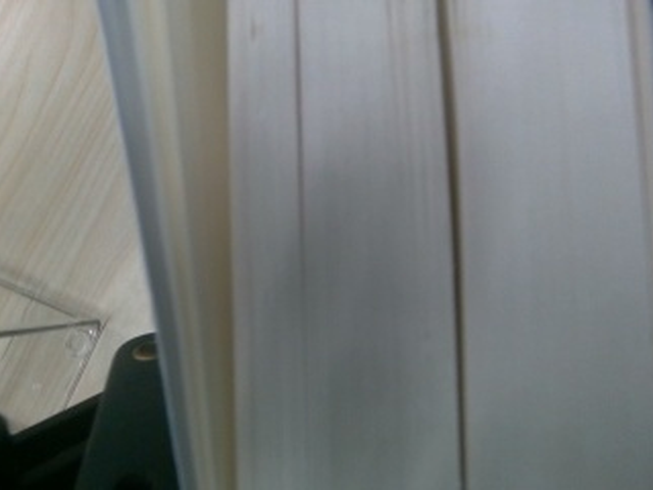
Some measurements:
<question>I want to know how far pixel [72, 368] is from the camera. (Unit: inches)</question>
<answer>10.2 in</answer>
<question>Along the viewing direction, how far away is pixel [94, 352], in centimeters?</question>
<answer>26.2 cm</answer>
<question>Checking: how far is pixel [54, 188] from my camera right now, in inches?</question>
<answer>10.7 in</answer>
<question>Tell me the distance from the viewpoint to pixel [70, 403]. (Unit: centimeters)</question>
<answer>25.7 cm</answer>
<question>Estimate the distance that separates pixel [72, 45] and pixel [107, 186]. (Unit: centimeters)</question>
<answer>9.8 cm</answer>
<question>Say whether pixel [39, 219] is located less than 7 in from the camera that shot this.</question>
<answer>no</answer>
